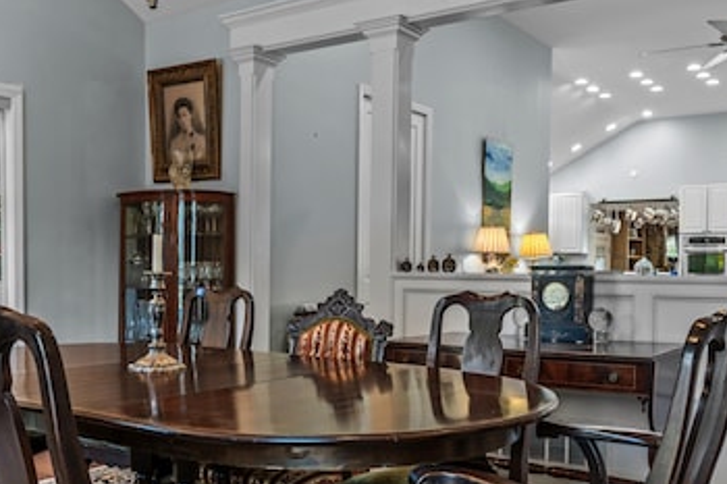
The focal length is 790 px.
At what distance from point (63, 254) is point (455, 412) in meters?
4.05

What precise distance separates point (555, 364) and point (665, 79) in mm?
7440

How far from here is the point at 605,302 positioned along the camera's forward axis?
3.63 meters

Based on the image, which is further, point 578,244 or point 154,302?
point 578,244

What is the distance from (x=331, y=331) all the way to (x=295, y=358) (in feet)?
0.53

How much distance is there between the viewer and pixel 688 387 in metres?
1.21

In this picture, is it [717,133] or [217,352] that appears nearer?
[217,352]

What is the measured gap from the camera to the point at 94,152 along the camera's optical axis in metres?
5.37

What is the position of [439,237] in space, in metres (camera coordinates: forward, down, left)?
(6.55, -0.03, -0.64)

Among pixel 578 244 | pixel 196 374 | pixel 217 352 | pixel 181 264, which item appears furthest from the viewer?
pixel 578 244

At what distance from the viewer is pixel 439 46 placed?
6437mm

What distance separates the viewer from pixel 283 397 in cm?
191

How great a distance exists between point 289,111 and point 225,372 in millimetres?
3237

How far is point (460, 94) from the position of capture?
21.9 ft

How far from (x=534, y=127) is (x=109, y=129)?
4.17 m

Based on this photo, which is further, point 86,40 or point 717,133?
point 717,133

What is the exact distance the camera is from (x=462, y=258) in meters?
6.82

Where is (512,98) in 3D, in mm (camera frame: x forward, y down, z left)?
(7382, -1331, -1395)

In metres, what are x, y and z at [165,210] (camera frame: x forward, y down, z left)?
(5.09, -0.19, 1.24)

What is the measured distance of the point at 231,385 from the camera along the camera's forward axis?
6.97ft

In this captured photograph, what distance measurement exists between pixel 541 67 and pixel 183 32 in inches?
149

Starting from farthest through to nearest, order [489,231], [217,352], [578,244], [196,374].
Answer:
[578,244] → [489,231] → [217,352] → [196,374]

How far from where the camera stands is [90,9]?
17.5 feet
